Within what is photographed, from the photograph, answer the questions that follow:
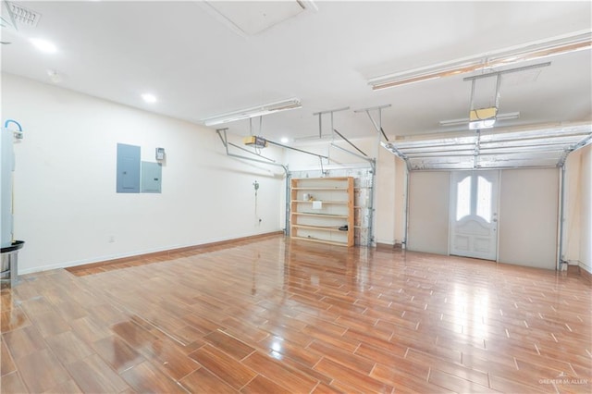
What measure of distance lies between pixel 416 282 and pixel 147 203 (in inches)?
206

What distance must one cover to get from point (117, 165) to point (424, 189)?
6879mm

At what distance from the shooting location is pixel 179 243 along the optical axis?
5.59 m

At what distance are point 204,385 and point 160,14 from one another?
3.06 metres

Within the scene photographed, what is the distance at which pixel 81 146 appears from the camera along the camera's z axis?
13.6ft

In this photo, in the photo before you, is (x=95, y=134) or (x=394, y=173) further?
(x=394, y=173)

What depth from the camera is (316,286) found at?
3662 millimetres

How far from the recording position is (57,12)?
2.25 metres

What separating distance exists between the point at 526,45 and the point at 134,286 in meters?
5.41

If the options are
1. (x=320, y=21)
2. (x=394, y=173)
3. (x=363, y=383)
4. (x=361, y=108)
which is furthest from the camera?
(x=394, y=173)

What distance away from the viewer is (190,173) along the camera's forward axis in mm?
5793

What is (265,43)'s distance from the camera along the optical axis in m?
2.60

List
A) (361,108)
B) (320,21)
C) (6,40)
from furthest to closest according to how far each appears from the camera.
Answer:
(361,108) > (6,40) > (320,21)

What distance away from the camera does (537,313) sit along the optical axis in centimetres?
296

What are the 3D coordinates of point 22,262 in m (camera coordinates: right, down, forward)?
(-4.05, 0.97, 3.64)

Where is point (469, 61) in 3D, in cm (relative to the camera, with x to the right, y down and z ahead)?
(186, -145, 263)

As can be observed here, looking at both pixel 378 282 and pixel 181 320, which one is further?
pixel 378 282

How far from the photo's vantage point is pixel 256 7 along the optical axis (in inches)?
81.4

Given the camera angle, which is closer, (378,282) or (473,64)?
(473,64)

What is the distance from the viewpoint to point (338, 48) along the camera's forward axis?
2635 mm

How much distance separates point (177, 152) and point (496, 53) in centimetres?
563

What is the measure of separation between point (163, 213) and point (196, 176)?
3.79ft

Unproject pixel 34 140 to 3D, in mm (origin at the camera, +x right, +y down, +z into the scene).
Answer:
(-3954, -861, 3719)
